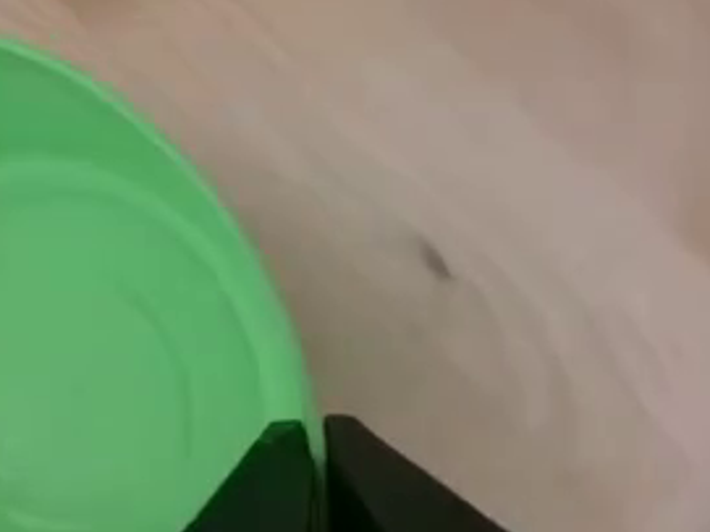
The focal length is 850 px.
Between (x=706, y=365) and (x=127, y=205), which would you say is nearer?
(x=127, y=205)

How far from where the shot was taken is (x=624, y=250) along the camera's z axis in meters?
0.176

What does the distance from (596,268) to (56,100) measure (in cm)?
11.0

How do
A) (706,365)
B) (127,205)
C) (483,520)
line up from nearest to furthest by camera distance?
(483,520) → (127,205) → (706,365)

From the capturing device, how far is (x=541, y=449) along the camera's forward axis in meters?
0.176

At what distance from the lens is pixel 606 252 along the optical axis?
17.7 centimetres

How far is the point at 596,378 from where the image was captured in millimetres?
175

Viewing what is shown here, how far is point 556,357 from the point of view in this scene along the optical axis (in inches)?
6.96

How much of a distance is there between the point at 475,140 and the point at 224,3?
0.064m

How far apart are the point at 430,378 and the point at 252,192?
5.6 centimetres

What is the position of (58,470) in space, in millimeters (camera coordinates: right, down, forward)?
(-52, 36, 142)

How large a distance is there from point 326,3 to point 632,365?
0.324 feet

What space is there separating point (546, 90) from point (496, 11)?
20mm

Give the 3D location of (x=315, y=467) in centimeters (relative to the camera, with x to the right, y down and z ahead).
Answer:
(-0.4, 2.2, 8.9)

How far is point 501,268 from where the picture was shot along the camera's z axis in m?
0.180

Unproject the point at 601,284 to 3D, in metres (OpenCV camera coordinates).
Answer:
(0.048, 0.004, 0.176)

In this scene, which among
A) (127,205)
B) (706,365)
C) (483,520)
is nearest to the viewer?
(483,520)

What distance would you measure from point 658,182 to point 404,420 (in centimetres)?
6.9

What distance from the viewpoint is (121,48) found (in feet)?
0.636

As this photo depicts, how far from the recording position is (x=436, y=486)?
84 millimetres

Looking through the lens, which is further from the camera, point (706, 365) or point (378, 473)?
point (706, 365)

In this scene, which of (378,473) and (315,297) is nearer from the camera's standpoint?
(378,473)

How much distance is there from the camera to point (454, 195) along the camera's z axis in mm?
182
